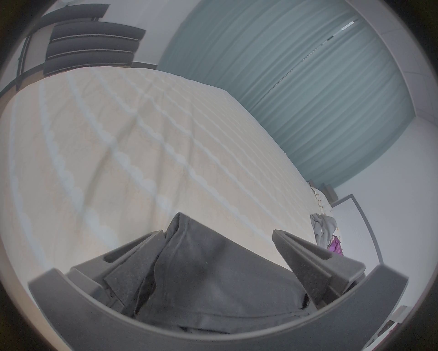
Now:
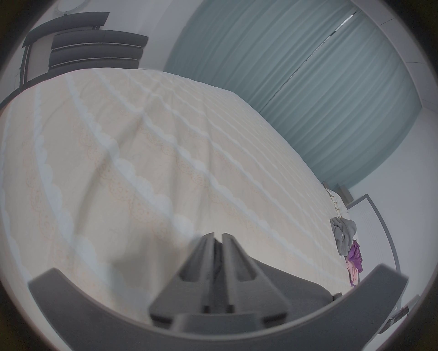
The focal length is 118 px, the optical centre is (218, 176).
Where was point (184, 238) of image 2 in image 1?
[164, 211]
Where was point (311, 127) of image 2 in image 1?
[300, 127]
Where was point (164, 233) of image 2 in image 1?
[149, 207]
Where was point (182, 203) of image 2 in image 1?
[164, 187]
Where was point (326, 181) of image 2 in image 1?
[312, 180]
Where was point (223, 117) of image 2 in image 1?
[209, 116]
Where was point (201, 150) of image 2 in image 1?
[183, 146]
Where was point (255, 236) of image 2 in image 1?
[223, 218]
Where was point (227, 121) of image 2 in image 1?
[212, 120]
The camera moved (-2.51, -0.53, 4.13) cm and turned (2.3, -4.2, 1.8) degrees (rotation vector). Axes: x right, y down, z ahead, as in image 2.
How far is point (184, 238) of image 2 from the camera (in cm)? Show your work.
Match in image 1: (164, 211)
Lens distortion: too large to triangulate
Depth by eye ~ 10.1 cm
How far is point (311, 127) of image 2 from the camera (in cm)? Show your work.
Match in image 1: (300, 127)
Lens distortion: too large to triangulate
Depth by eye ~ 110.5 cm
